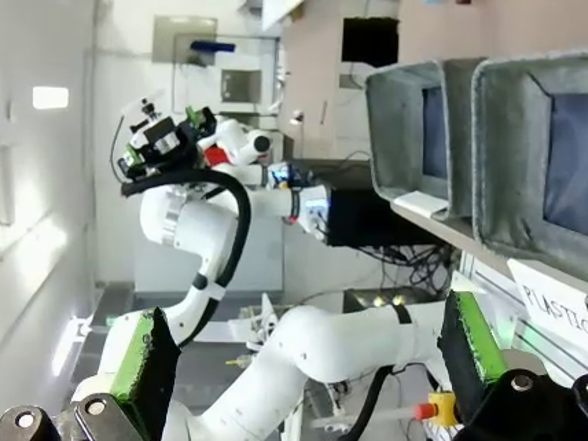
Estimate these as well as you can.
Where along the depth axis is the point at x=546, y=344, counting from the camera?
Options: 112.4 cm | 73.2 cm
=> 73.2 cm
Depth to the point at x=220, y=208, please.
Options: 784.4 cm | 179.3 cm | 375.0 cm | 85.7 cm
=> 85.7 cm
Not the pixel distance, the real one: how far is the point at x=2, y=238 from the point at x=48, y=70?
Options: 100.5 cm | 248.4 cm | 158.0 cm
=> 158.0 cm
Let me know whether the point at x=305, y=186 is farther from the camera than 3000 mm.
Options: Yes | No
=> No
